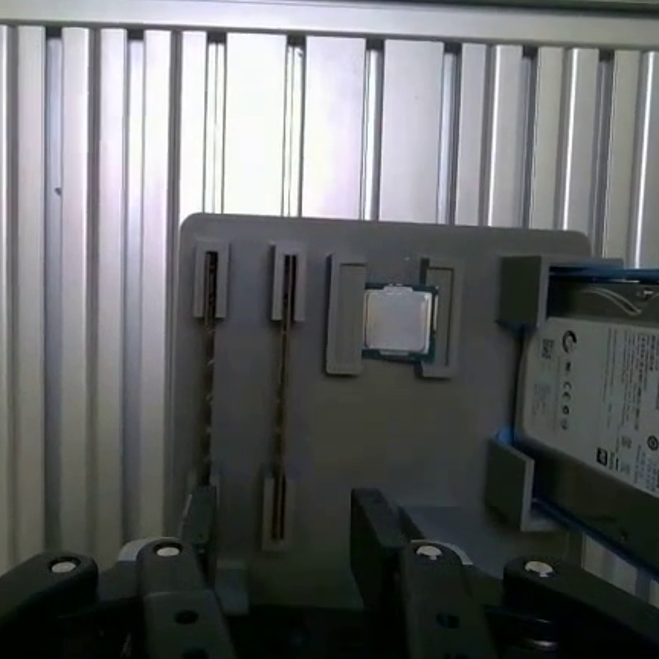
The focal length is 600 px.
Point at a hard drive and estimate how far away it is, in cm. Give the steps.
Position in the image: (623, 426)
Opposite edges: (623, 278), (623, 552)
Apparent span = 552 - 278 = 274 px
Actual span ≈ 10.3 cm
Depth = focal length · actual span / apparent span = 600 · 10.3 / 274 = 22.6 cm
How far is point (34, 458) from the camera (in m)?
0.306
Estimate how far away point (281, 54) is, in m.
0.295
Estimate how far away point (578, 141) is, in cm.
30.2
